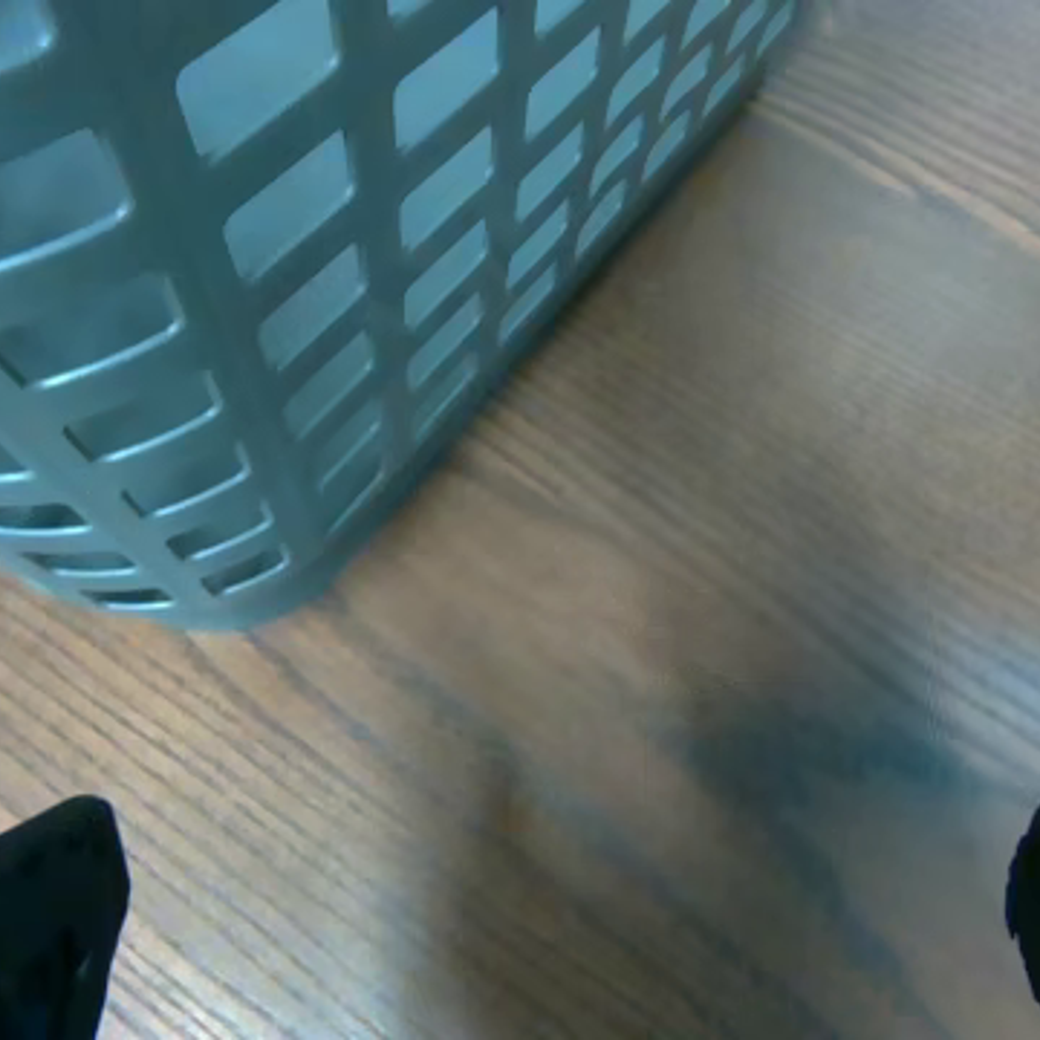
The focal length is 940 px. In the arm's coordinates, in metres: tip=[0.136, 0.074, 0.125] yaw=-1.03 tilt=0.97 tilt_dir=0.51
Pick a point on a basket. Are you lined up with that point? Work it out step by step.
Basket: at (128, 258)
Going straight down, the gripper lands at: (525, 963)
Error right in the image: about -0.054 m
Error up in the image: about 0.066 m
Image right, in the arm's axes = (cos(yaw), sin(yaw)) = (cos(-1.03), sin(-1.03)) = (0.515, -0.857)
Image up, in the arm's axes = (-sin(yaw), cos(yaw)) = (0.857, 0.515)
Move = error right * image right + error up * image up = -0.054 * (0.515, -0.857) + 0.066 * (0.857, 0.515) = (0.029, 0.080) m
Goal = tip + move = (0.136, 0.074) + (0.029, 0.080) = (0.165, 0.154) m
Length of the move = sqrt(0.029^2 + 0.080^2) = 0.085 m
Lined up (within 0.02 m)? 0.085 >= 0.02, so no
